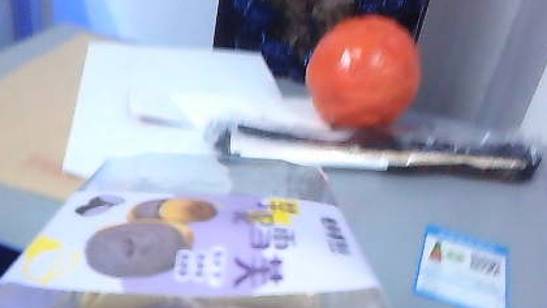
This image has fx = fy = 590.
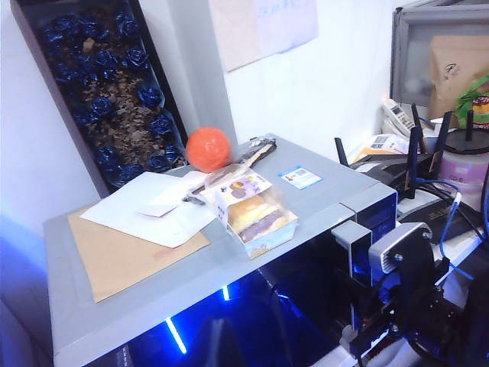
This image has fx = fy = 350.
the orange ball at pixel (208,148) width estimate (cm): 8
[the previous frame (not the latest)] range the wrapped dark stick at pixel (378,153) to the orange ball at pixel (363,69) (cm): 6
